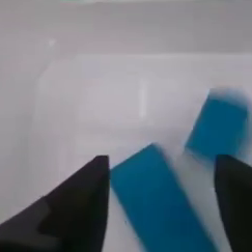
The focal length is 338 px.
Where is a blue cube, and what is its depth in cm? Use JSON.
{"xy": [219, 124], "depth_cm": 14.8}
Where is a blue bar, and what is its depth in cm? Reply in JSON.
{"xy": [163, 218], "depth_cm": 15.2}
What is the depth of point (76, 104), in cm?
19.1
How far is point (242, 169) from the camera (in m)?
0.092
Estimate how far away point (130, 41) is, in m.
0.169
